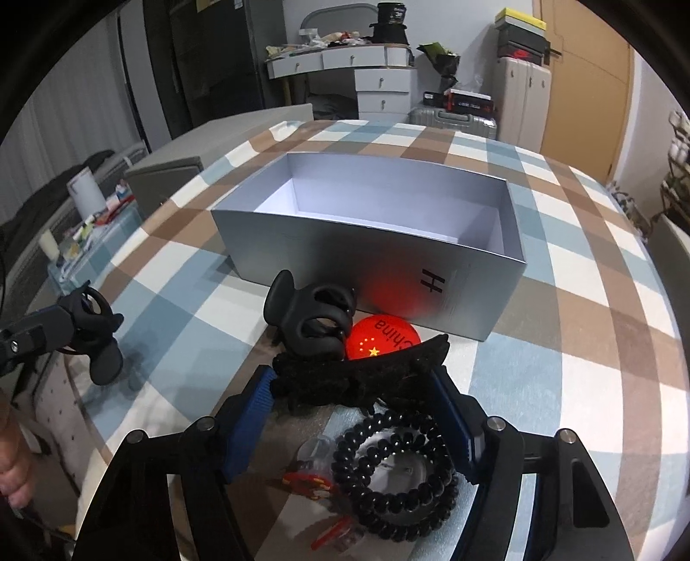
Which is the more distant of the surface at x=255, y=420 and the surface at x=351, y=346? The surface at x=351, y=346
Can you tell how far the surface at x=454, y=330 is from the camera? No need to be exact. Approximately 6 in
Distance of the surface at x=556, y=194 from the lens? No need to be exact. Approximately 11 in
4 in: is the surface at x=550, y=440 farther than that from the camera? No
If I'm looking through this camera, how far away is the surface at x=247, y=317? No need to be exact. Approximately 7 in
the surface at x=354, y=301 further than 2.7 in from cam Yes
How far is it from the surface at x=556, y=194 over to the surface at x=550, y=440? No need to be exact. Approximately 14 in
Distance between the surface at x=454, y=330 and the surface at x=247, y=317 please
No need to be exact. Approximately 5 in
